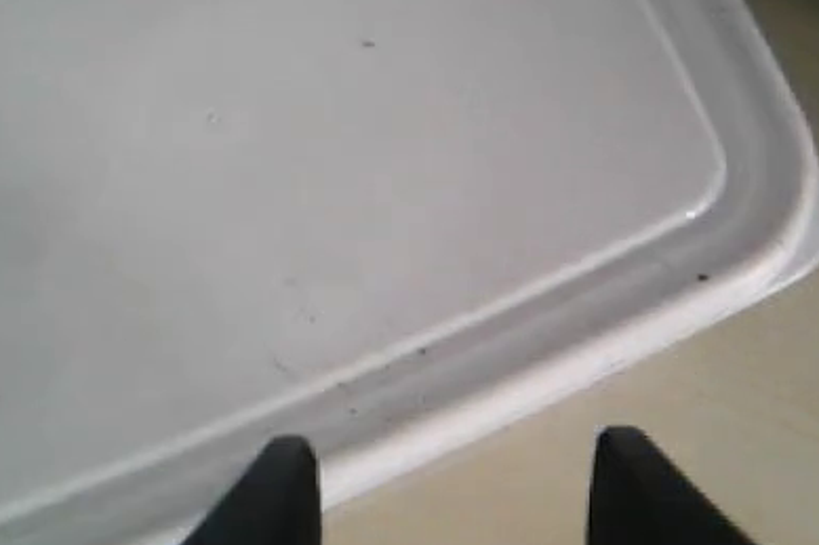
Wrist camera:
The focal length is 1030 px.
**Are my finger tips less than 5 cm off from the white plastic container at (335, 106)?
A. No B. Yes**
A

